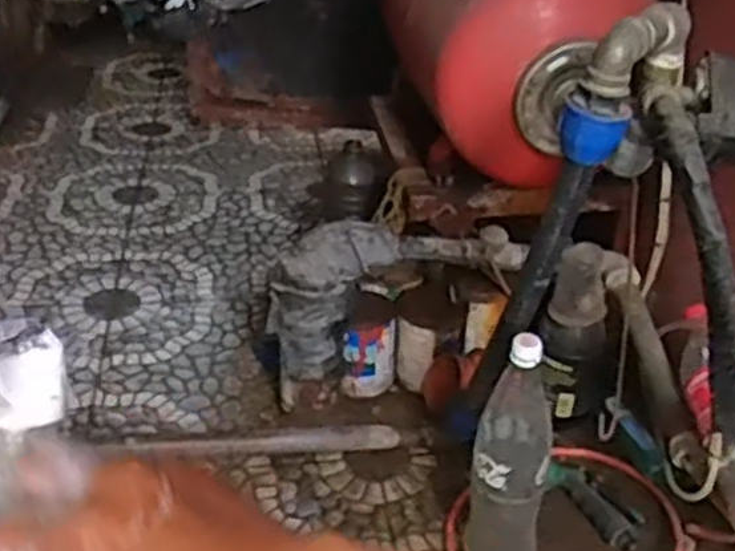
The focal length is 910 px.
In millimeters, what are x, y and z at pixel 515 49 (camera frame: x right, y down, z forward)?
(185, -282, 1121)

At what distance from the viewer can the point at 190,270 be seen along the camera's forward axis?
1.62m

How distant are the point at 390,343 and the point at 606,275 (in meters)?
0.33

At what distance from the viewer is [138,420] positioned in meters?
1.30

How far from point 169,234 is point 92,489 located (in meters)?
1.39

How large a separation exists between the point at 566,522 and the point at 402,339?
345mm

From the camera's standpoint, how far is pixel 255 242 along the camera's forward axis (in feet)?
5.61

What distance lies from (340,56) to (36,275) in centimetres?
82.8

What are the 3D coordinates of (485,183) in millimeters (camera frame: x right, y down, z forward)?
(163, -126, 1244)

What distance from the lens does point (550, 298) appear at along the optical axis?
1195 mm

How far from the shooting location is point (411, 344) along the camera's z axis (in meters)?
1.33

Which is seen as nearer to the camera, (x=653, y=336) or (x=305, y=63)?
(x=653, y=336)

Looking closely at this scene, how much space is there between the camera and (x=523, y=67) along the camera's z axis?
43.48 inches

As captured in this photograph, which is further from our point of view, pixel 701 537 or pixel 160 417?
pixel 160 417

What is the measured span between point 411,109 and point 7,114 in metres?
1.12

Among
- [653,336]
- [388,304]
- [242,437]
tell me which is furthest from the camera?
[388,304]

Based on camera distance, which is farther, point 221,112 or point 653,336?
point 221,112

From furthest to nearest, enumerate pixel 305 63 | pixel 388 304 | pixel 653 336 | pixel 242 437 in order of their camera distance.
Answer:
1. pixel 305 63
2. pixel 388 304
3. pixel 242 437
4. pixel 653 336

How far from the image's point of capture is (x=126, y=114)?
227.1 cm

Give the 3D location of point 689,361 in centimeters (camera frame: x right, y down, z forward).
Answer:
(37.7, 10.1, 106.6)

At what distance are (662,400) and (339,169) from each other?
2.000 ft

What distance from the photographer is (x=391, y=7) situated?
1381 millimetres

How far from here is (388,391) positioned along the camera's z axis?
4.487 feet
